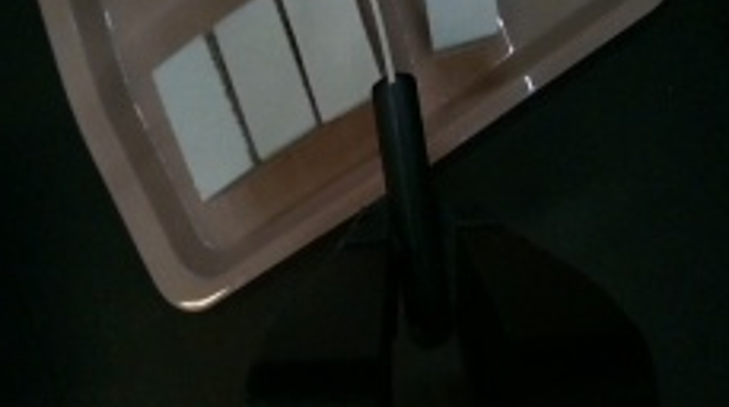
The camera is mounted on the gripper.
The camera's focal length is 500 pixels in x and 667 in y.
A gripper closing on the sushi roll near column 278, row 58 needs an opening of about 2.0 centimetres.
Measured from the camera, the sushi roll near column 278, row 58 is 14.6 centimetres away.
